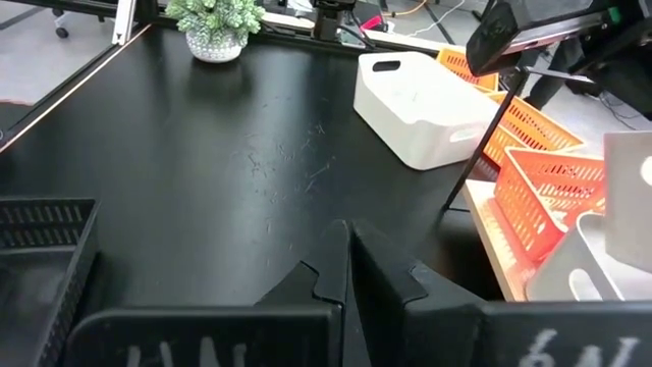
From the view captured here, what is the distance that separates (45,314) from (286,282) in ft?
1.035

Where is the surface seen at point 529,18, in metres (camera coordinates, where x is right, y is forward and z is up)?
(0.121, 0.195, 0.098)

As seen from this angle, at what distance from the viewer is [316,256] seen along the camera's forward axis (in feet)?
0.258

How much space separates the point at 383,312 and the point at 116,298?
309 millimetres

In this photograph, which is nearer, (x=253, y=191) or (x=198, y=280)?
(x=198, y=280)

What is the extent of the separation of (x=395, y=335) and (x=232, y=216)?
1.142 feet

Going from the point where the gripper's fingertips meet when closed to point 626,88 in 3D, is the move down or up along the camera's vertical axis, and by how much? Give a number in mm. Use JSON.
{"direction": "up", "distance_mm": 70}

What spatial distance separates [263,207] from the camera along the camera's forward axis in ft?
1.329

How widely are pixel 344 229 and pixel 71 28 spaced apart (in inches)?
129.07

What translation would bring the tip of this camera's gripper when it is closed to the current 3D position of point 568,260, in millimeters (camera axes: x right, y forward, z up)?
(164, 127, -37)

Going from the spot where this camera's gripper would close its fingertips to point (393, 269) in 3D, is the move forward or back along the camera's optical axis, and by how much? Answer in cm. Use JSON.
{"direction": "back", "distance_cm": 3.8}

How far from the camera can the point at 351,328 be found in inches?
11.87

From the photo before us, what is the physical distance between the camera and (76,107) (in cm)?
50.8

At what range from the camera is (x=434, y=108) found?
572 mm

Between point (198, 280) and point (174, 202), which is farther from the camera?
point (174, 202)

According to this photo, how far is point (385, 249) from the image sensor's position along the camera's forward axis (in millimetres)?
82

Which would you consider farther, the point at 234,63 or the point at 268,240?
the point at 234,63

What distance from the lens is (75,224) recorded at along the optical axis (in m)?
0.295

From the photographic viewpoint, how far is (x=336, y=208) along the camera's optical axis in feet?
1.393

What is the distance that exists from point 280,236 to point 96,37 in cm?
286.8

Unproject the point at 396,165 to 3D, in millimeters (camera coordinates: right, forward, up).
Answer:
(110, 518, 28)

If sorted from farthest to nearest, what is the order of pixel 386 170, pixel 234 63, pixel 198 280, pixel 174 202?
pixel 234 63, pixel 386 170, pixel 174 202, pixel 198 280

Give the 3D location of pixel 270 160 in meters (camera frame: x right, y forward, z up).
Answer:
(-0.080, 0.480, 0.033)

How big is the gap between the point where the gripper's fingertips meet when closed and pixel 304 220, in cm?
29.3

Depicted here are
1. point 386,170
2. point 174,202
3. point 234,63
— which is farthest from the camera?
point 234,63

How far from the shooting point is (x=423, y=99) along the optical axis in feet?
1.956

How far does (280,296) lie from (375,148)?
1.635ft
